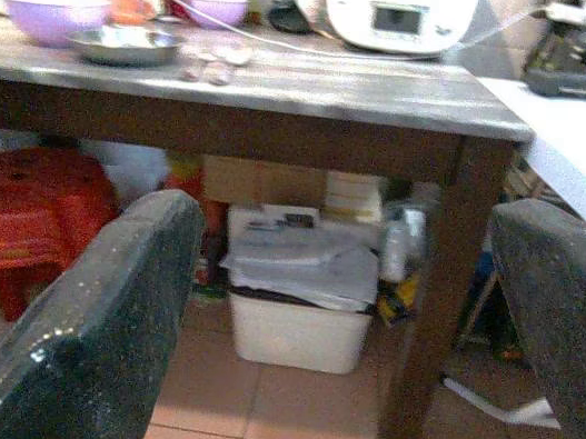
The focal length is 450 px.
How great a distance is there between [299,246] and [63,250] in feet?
1.595

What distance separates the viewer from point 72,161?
0.946m

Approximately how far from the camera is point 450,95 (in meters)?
0.609

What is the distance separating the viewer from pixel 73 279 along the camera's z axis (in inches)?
2.60

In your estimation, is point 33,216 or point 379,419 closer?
point 33,216

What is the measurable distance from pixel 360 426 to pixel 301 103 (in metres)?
0.742

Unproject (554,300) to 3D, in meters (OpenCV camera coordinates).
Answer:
(0.045, 0.014, 0.076)

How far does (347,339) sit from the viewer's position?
1.014 m

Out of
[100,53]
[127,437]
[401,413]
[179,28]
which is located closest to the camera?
[127,437]

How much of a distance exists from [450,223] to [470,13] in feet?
1.543

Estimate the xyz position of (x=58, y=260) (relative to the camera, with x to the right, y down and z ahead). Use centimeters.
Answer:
(-44.0, 7.6, 86.7)

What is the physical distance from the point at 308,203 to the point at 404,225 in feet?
0.824

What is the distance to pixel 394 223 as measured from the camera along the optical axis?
3.725 feet

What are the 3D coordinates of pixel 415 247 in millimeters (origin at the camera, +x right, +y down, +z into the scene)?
(302, 67, 1097)

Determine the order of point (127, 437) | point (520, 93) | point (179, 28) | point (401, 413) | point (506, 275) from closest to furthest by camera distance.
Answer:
point (127, 437)
point (506, 275)
point (520, 93)
point (401, 413)
point (179, 28)

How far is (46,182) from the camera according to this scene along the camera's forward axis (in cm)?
87.8

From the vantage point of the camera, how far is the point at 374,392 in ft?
3.447

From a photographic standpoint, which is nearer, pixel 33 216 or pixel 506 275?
pixel 506 275

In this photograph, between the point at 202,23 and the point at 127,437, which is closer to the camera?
the point at 127,437

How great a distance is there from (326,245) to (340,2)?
0.529 meters

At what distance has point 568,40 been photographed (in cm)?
84.7

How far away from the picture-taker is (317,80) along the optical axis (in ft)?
2.045

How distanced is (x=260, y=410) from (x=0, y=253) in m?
0.599
